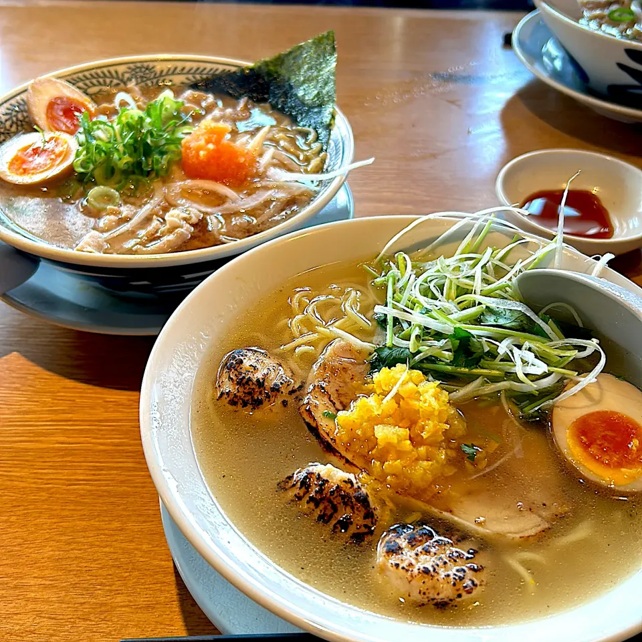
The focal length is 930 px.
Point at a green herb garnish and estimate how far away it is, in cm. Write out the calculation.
Location: (479, 323)
Edge pixels: (370, 265), (589, 381)
Size in pixels = sqrt((589 - 370)^2 + (381 - 265)^2) = 248 px
Actual size ≈ 10.5 cm
Distance = focal length * actual size / size in pixels = 930 * 10.5 / 248 = 39.4 cm
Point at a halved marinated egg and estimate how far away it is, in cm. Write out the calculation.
Location: (57, 105)
Edge pixels: (27, 95), (93, 116)
Size in pixels = sqrt((93 - 27)^2 + (116 - 95)^2) = 69 px
Actual size ≈ 4.1 cm
Distance = focal length * actual size / size in pixels = 930 * 4.1 / 69 = 55.3 cm
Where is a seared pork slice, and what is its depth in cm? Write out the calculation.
Location: (507, 497)
Edge pixels: (436, 516), (560, 481)
Size in pixels = sqrt((560 - 436)^2 + (516 - 481)^2) = 129 px
Actual size ≈ 5.0 cm
Distance = focal length * actual size / size in pixels = 930 * 5.0 / 129 = 36.0 cm
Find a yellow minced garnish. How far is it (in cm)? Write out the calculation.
Location: (402, 431)
Edge pixels: (367, 386), (437, 477)
Size in pixels = sqrt((437 - 367)^2 + (477 - 386)^2) = 115 px
Actual size ≈ 4.4 cm
Distance = focal length * actual size / size in pixels = 930 * 4.4 / 115 = 35.6 cm
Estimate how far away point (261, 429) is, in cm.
37.7
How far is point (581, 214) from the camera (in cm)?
51.7
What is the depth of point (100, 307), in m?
0.453
